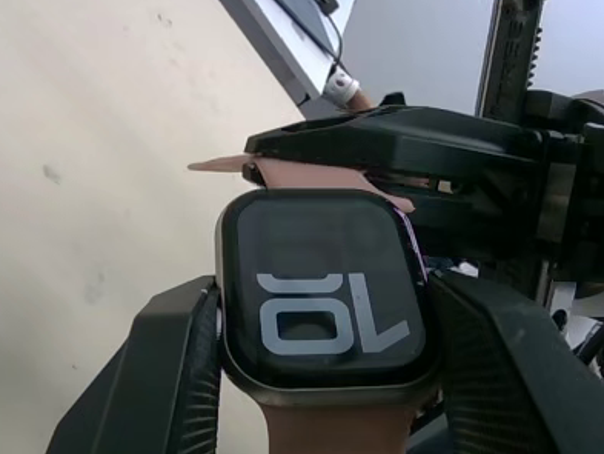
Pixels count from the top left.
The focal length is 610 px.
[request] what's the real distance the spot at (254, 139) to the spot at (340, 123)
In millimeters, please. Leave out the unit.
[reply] 19
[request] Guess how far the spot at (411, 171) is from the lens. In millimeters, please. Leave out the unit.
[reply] 127
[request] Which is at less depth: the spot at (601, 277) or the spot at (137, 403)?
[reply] spot at (137, 403)
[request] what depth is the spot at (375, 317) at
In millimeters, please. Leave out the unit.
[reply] 94
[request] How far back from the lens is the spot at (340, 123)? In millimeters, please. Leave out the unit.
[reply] 124
